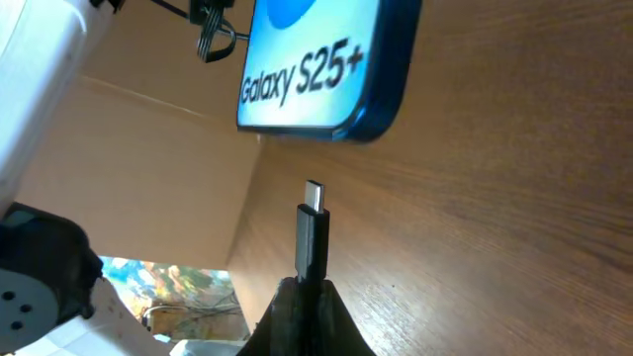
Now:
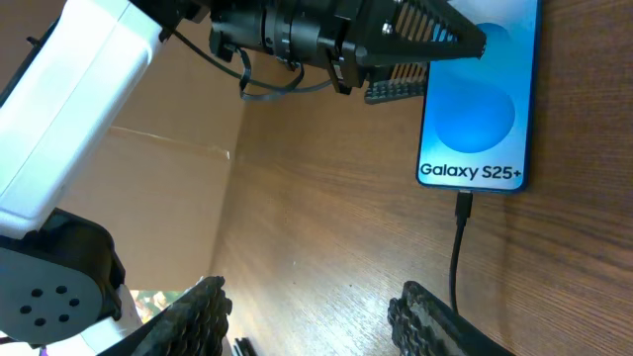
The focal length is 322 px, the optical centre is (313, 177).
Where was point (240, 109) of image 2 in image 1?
hidden
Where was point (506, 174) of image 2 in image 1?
moved
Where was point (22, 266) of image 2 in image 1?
moved
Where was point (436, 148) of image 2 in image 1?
moved
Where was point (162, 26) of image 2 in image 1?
moved
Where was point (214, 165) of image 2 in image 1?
[243, 145]
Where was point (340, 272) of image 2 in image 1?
[382, 270]
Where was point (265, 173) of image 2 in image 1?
[299, 158]
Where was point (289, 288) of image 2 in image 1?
hidden
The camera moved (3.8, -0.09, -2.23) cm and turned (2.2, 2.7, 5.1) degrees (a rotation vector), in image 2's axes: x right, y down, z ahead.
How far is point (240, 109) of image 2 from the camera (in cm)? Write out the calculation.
In image 1: hidden, so can't triangulate
Depth: about 89.4 cm
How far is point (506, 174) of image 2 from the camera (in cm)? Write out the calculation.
In image 1: it moved, so can't triangulate
Depth: about 22.6 cm
